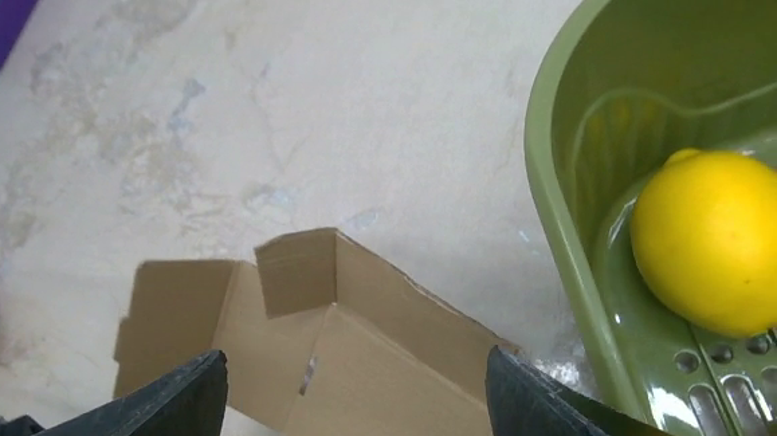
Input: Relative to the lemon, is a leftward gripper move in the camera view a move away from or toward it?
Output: away from
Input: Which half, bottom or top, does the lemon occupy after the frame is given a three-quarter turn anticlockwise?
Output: bottom
